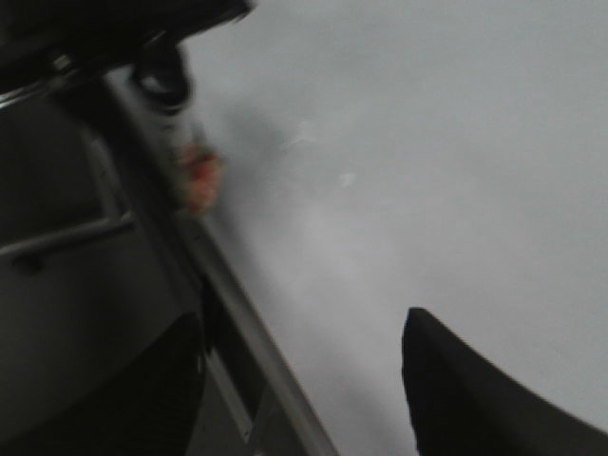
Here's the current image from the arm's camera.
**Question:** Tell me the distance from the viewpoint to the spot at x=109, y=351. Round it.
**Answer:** It's about 122 cm away.

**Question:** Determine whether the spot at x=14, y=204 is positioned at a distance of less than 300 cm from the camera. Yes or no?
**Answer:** Yes

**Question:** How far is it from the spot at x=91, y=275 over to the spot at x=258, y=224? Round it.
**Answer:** 110 cm

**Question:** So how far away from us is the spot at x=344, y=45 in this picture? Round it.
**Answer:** That's 36 cm.

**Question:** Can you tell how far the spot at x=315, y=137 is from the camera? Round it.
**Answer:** Its depth is about 35 cm.

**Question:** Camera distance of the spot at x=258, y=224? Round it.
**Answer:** That's 36 cm.

